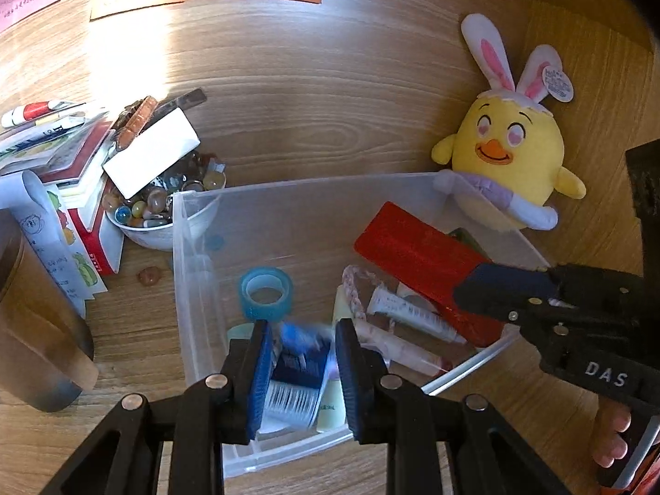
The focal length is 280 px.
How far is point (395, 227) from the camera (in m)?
0.197
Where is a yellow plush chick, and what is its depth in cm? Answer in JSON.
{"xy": [507, 148], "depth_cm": 23.7}
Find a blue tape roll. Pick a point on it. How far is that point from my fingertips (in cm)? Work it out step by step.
Where the fingertips would meet: pixel (305, 330), depth ≈ 13.1 cm
Blue tape roll: pixel (263, 277), depth ≈ 20.0 cm
Forward = object depth - fingertip depth = 20.0 - 13.1 = 6.9 cm
Right of the fingertips ≈ -3.0 cm
Down from the fingertips ≈ -2.0 cm
Distance = √(forward² + right² + down²) = √(6.9² + (-3.0)² + (-2.0)²) = 7.8 cm
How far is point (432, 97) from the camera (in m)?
0.293
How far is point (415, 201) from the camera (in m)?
0.248
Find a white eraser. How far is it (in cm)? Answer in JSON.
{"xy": [170, 138], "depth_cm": 17.5}
